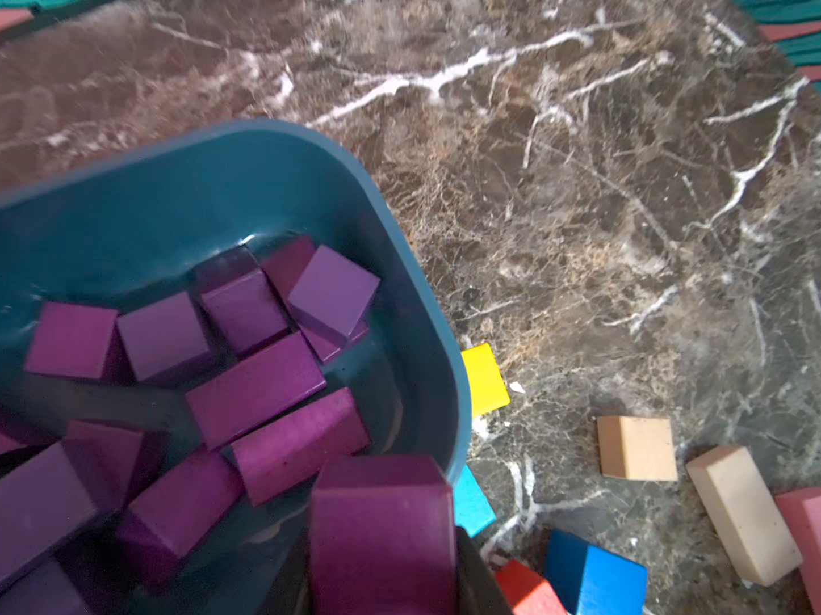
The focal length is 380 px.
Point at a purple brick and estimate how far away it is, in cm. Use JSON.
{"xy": [383, 565], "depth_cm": 7.7}
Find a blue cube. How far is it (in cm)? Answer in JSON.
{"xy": [599, 582], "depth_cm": 16.8}
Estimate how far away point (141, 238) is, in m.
0.18
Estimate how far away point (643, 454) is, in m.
0.20
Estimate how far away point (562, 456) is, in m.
0.21
